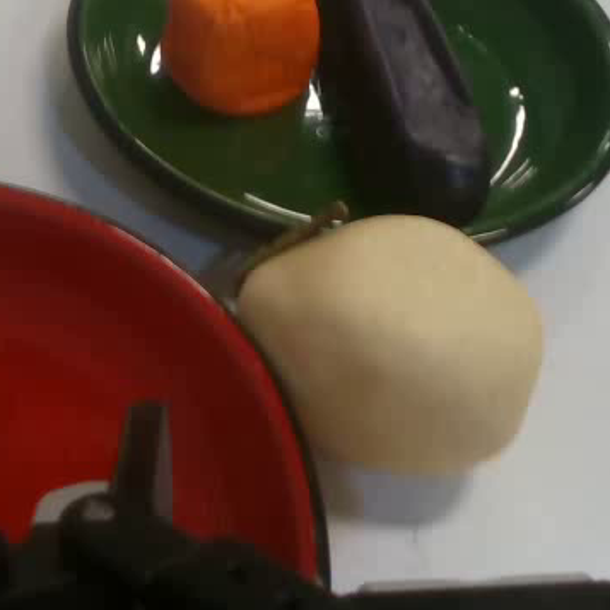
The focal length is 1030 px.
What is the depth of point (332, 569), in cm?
30.5
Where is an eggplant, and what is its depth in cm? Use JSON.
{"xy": [407, 110], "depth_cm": 37.3}
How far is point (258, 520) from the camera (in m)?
0.292
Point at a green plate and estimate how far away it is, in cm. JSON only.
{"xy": [535, 45], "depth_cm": 44.9}
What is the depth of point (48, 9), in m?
0.457
